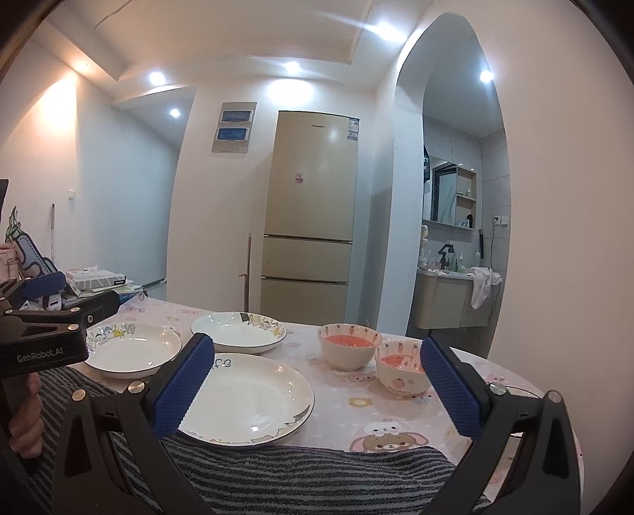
Relative to the camera, point (x=502, y=277) sits at a depth of 1.68 m.
In the comparison between point (x=287, y=385) and point (x=358, y=83), the closer to the camera is point (x=287, y=385).
The camera sees point (x=472, y=103) at a depth of 1.44 m.
